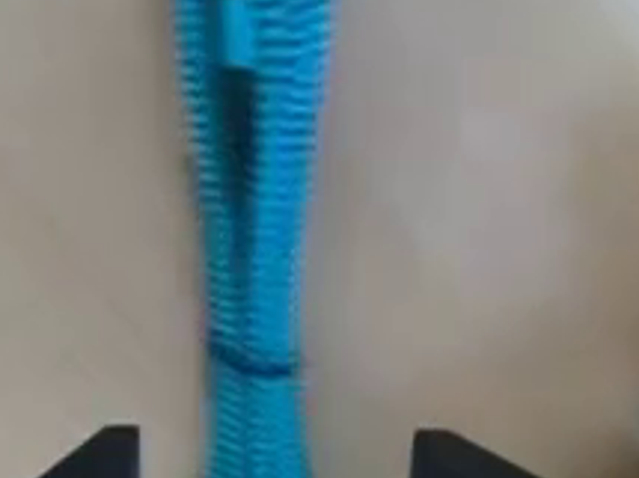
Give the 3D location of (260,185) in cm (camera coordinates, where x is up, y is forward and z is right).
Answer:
(0.8, 15.6, -1.0)

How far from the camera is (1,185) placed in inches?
6.26

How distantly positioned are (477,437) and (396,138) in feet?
0.205

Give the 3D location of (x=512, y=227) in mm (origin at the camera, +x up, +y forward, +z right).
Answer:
(2, 177, 33)

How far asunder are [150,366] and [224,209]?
0.035m

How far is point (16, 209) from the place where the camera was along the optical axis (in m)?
0.161

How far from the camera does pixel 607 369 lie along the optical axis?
0.622ft

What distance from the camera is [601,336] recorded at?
0.187 metres

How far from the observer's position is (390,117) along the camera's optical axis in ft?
0.545

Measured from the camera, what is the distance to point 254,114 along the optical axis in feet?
0.496

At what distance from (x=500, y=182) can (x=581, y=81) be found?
0.021 metres

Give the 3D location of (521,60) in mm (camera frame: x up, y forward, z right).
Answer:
(29, 167, 33)

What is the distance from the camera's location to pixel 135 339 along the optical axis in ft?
0.565

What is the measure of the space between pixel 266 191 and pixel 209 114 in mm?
15

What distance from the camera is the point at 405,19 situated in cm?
16.2

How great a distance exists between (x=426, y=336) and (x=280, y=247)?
0.119 ft

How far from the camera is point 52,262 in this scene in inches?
6.49

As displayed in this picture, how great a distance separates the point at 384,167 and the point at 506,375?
0.159ft
